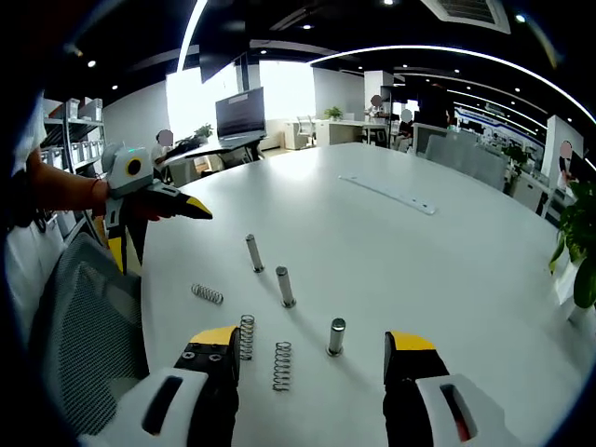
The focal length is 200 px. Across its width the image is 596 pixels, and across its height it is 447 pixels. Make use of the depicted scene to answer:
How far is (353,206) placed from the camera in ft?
1.389

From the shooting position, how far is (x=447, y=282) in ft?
0.764

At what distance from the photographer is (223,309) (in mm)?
224

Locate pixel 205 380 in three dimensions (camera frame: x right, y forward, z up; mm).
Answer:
(-54, 75, -75)

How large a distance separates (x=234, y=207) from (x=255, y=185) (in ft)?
0.453

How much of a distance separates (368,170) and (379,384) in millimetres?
635

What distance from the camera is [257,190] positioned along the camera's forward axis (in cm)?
53.0

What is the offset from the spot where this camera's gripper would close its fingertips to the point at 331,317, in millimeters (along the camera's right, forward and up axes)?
(23, 89, -28)

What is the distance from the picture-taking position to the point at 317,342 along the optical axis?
0.621 ft

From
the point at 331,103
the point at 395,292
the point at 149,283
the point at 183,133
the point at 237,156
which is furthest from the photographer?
the point at 331,103

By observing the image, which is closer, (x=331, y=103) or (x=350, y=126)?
(x=350, y=126)

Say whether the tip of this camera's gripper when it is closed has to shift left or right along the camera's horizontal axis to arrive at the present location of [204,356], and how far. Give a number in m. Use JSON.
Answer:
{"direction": "left", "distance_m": 0.070}

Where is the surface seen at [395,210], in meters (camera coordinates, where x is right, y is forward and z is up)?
(0.194, 0.402, 0.061)

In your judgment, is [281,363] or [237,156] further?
[237,156]

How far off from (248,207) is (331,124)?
149.48 inches

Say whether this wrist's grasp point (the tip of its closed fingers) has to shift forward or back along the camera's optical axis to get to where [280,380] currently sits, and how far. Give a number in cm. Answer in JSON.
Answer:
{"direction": "forward", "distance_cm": 2.9}

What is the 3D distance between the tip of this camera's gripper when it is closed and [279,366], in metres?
0.083

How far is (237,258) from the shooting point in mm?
303

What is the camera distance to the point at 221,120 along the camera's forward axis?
0.874 meters

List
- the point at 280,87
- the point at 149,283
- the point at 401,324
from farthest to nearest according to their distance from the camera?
the point at 280,87, the point at 149,283, the point at 401,324

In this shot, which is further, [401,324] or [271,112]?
[271,112]

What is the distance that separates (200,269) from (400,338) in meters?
0.291

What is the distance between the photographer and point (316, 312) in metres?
0.221

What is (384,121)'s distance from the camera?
3.451 meters

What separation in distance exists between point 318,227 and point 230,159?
245.9 centimetres

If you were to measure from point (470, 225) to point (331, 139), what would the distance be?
151.09 inches

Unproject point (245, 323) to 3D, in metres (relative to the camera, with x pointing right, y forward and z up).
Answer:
(-0.072, 0.209, -0.099)
